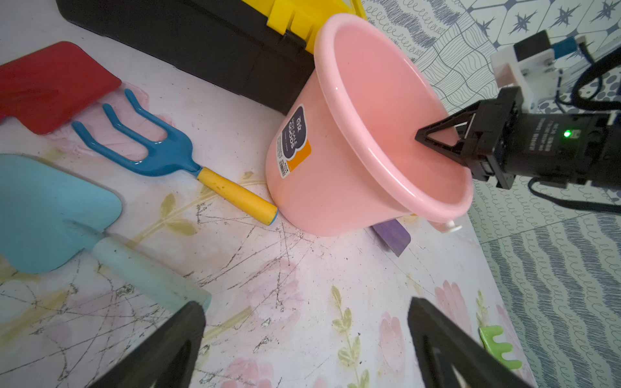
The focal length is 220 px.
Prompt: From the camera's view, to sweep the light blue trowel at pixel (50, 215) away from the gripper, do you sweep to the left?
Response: yes

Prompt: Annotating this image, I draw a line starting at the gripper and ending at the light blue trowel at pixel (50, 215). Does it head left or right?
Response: left

